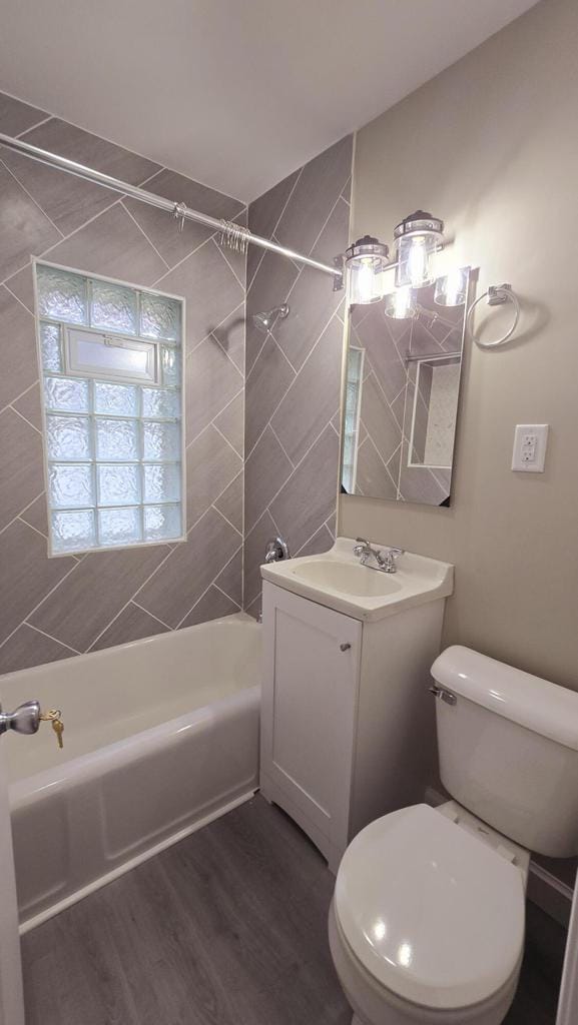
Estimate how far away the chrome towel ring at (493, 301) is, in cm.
126.0
